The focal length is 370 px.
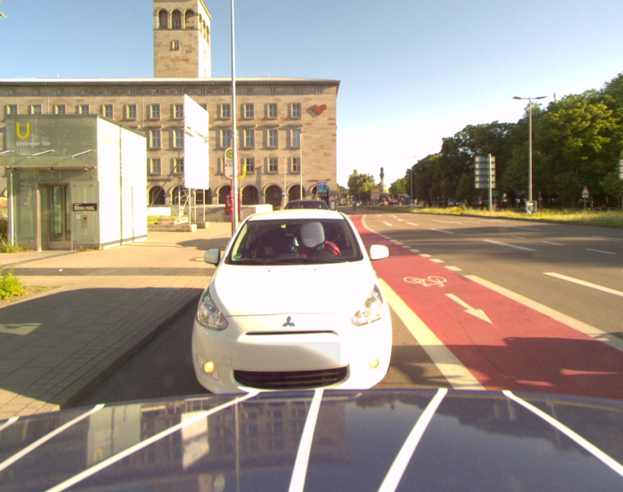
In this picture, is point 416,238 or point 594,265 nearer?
point 594,265

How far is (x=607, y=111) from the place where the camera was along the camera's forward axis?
160ft

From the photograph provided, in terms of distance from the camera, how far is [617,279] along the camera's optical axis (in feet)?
23.6

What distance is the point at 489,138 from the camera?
7079 cm

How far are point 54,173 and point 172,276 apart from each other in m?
6.45

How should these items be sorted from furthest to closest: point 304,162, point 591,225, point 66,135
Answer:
point 304,162
point 591,225
point 66,135

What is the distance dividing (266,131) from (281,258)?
5298 cm

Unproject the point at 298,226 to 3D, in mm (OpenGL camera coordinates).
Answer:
(-147, 252, -4346)

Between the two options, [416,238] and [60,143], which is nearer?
[60,143]

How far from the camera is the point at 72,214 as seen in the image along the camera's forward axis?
1139 centimetres

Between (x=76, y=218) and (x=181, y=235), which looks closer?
(x=76, y=218)

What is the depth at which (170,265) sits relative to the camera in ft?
31.4

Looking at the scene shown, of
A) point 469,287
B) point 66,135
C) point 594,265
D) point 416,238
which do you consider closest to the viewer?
point 469,287

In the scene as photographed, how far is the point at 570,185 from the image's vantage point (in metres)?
53.9

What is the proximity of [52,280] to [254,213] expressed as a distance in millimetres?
20545

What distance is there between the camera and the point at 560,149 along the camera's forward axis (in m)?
51.6

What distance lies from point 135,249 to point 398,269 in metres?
9.21

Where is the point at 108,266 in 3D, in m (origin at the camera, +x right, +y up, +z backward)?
(-5.13, -0.47, -9.49)

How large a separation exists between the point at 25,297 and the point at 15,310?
764 millimetres

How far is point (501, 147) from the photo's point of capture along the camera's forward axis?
240 ft

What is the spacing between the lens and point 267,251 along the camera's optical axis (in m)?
4.83

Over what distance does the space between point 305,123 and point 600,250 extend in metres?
48.5

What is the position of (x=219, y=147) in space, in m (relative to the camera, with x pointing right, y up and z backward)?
(-14.03, 15.14, -54.77)
